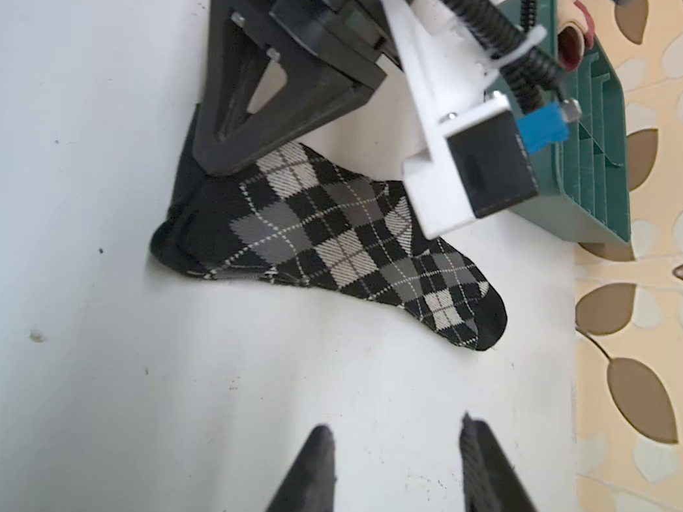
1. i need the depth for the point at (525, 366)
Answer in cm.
49.9 cm, roughly.
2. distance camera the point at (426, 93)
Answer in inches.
It's roughly 5.8 in from the lens.
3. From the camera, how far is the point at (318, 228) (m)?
0.271 m, roughly.
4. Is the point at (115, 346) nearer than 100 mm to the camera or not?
No.
